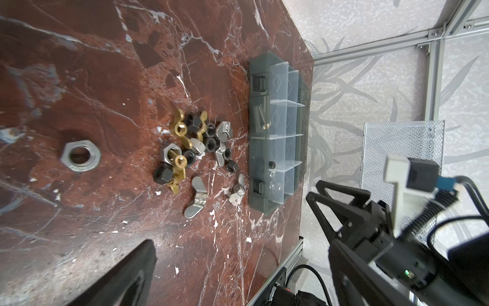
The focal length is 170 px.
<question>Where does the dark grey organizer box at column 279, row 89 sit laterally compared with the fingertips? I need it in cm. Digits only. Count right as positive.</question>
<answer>7.9</answer>
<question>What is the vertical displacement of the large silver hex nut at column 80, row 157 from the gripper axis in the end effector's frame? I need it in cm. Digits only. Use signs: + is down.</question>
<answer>-1.7</answer>
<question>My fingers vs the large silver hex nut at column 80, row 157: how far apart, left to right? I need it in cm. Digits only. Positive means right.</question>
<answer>-14.2</answer>
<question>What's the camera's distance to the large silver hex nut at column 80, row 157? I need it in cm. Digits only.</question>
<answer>15.0</answer>
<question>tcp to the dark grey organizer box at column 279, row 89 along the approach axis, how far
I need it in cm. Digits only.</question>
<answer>32.3</answer>
